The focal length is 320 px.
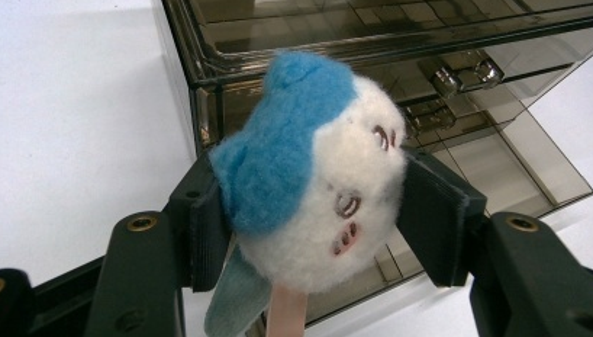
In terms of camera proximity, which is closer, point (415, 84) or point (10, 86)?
point (415, 84)

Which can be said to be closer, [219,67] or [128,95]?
[219,67]

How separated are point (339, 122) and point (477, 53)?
0.098 meters

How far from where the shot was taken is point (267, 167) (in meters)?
0.070

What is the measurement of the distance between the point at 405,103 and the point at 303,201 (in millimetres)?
98

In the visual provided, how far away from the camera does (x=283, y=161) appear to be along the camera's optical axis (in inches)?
2.71

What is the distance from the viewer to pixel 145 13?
244 millimetres

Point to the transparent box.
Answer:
(390, 57)

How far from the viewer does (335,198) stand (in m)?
0.074

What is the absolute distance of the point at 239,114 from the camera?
0.347 feet

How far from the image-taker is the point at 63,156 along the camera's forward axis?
0.176m

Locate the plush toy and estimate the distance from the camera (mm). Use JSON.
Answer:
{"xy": [315, 172], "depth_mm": 70}

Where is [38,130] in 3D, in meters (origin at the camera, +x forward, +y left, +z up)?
(0.181, 0.151, 0.022)

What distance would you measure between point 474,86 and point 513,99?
0.088 metres

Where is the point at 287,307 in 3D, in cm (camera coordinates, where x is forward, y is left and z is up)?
(8.1, 0.2, -3.6)

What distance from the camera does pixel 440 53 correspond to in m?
0.121

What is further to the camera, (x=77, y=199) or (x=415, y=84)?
(x=77, y=199)

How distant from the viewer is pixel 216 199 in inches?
2.96

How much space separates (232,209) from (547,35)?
0.160m
